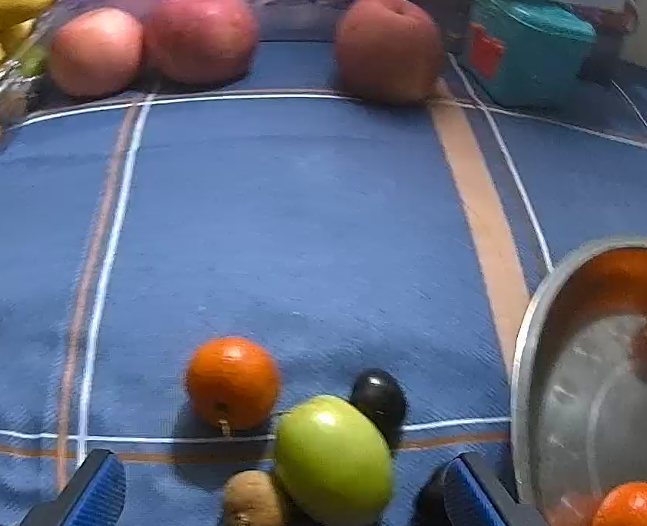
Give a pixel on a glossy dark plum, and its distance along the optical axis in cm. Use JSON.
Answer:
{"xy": [378, 397], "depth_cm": 17.7}

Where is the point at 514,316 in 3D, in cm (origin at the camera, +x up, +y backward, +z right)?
(-2.5, -22.6, 9.8)

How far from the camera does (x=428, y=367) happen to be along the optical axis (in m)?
0.205

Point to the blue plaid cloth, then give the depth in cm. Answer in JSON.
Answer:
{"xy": [272, 214], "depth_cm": 24.8}

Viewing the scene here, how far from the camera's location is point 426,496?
15.8 cm

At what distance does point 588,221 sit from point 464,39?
0.658ft

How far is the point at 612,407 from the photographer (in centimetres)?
20.4

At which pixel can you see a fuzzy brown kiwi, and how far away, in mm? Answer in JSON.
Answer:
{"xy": [254, 504], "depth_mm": 147}

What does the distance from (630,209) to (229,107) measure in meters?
0.291

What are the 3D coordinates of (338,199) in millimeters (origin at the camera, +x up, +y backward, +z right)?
(35, -258, 8)

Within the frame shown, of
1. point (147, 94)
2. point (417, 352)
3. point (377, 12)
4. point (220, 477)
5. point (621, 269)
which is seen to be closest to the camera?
point (220, 477)

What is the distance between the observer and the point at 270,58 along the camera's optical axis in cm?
34.5

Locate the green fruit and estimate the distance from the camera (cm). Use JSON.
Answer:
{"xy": [333, 462], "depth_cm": 14.5}

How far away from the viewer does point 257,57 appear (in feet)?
1.133

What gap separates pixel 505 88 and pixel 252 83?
0.626 feet

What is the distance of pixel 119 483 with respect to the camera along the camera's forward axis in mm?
103

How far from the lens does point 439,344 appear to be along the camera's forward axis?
0.212 metres

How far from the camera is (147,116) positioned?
0.290 metres

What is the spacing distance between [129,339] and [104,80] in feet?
0.656

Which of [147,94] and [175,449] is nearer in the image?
[175,449]

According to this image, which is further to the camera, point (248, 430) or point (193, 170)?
point (193, 170)
